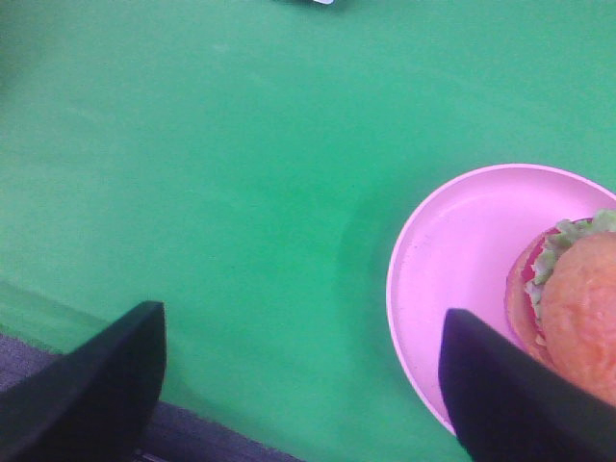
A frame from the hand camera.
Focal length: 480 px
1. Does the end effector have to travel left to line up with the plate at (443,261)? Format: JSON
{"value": false}
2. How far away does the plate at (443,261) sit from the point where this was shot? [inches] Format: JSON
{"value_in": 13.9}
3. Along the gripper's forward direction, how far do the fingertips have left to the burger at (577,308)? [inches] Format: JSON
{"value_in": 4.7}
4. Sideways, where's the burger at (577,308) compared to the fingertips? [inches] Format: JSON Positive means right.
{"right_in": 5.7}
